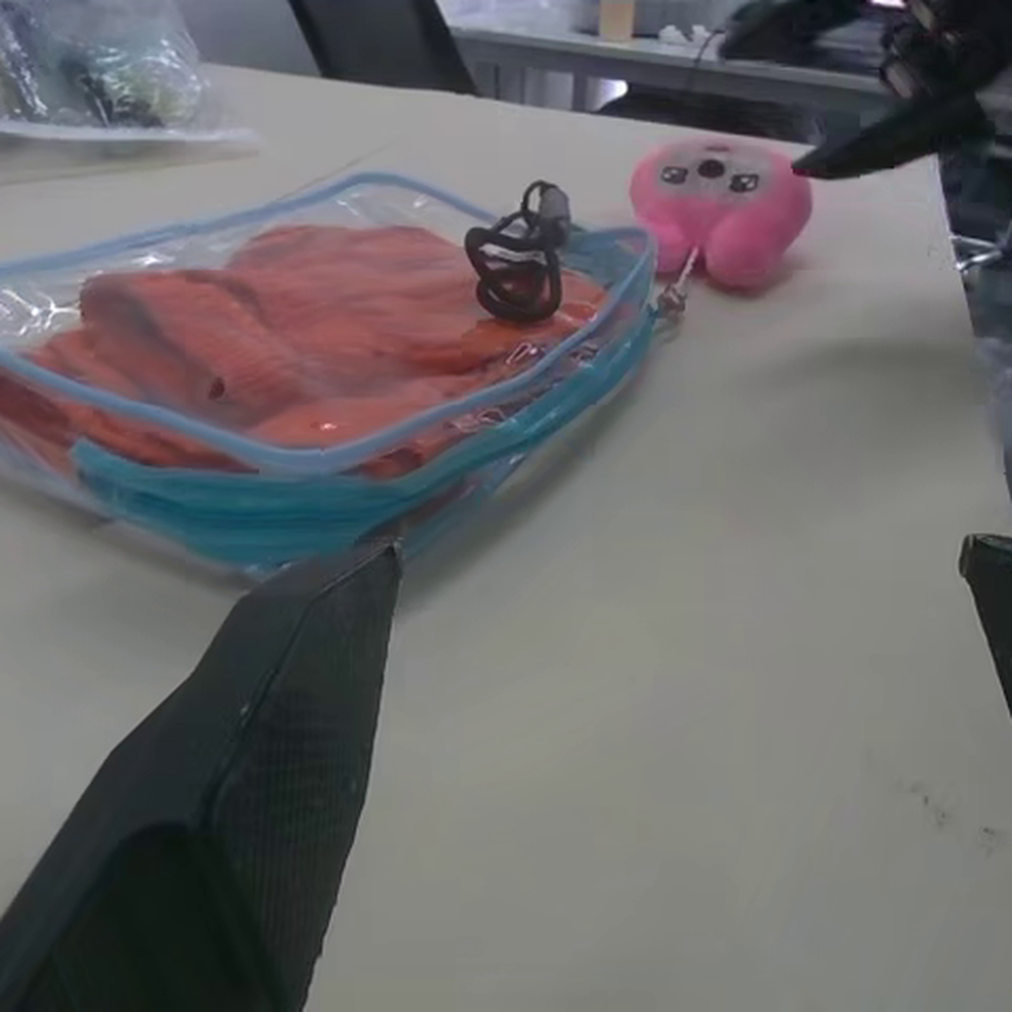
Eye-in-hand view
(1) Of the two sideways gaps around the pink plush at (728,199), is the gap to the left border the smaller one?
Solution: no
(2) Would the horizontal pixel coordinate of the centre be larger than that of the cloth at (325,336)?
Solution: yes
